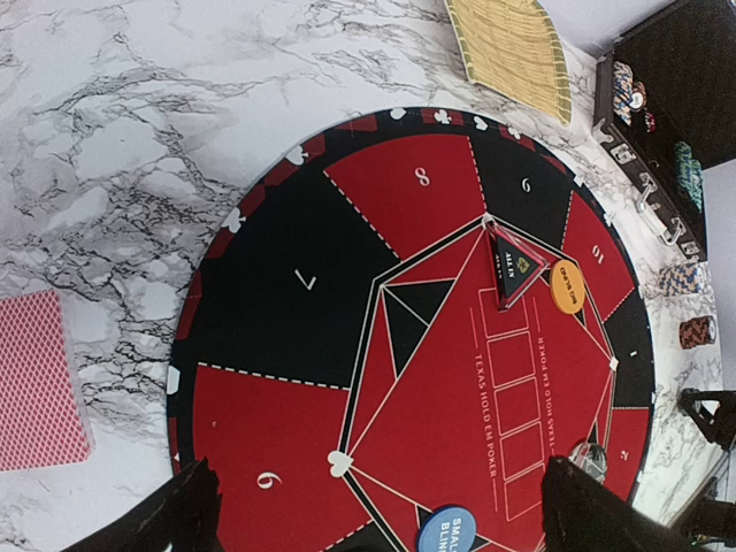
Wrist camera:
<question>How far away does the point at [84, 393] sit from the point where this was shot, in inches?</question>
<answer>Estimated at 6.4 inches.</answer>
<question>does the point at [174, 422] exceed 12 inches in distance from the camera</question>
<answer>No.</answer>
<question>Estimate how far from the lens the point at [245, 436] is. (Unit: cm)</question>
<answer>About 19.3 centimetres.</answer>
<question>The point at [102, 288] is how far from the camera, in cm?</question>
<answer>About 17.7 centimetres.</answer>
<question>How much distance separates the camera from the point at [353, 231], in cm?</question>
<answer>It's roughly 24.2 centimetres from the lens.</answer>
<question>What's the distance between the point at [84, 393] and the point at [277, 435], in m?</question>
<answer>Looks like 0.111 metres.</answer>
